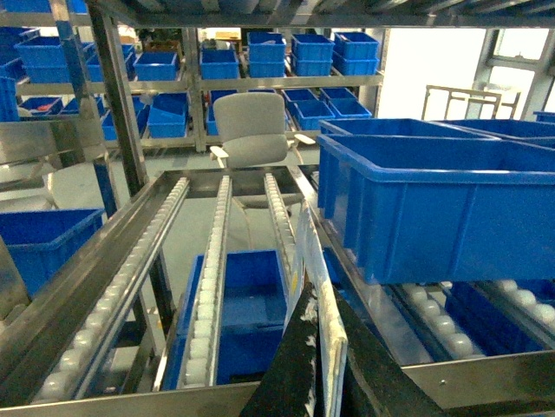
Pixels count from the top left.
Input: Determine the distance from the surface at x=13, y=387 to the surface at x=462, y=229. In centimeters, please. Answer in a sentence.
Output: Measured in 3D, the distance from the surface at x=13, y=387 to the surface at x=462, y=229 is 57.5 centimeters.
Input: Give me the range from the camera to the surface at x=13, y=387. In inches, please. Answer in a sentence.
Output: Measured from the camera, the surface at x=13, y=387 is 15.3 inches away.
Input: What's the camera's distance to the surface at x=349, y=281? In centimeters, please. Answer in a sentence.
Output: Relative to the camera, the surface at x=349, y=281 sits at a depth of 56.2 centimeters.
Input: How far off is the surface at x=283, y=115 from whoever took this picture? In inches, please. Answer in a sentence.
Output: From where the picture was taken, the surface at x=283, y=115 is about 74.6 inches away.
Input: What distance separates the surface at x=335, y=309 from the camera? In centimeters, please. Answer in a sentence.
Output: Seen from the camera, the surface at x=335, y=309 lies at a depth of 7.7 centimeters.
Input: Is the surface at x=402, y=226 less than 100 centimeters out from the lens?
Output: yep
